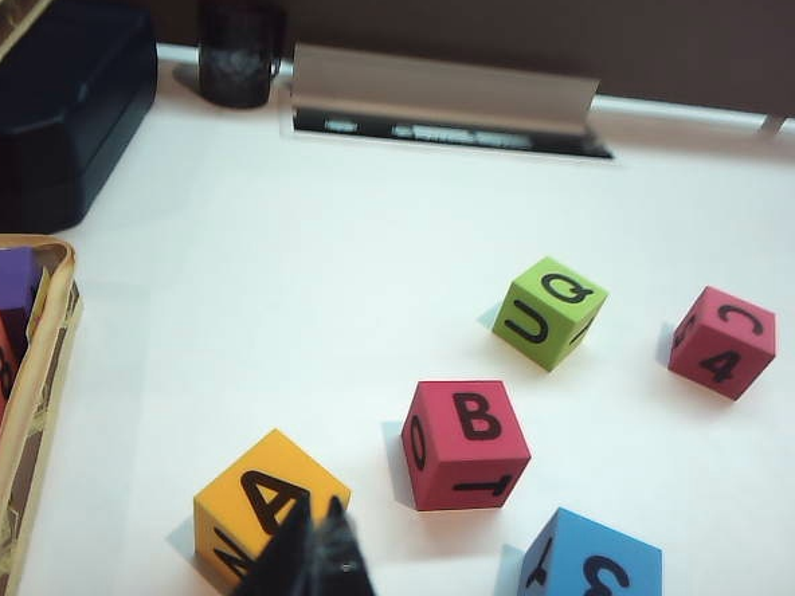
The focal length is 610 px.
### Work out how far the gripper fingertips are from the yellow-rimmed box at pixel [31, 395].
I'd put it at 25.2 centimeters.

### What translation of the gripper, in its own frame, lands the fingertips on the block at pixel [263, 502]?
The gripper should go 4.1 centimeters left, 13.8 centimeters down and 12.1 centimeters forward.

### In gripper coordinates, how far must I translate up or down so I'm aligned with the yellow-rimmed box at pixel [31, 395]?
Go 11.3 centimeters down.

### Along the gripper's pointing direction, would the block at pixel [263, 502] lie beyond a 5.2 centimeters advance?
Yes

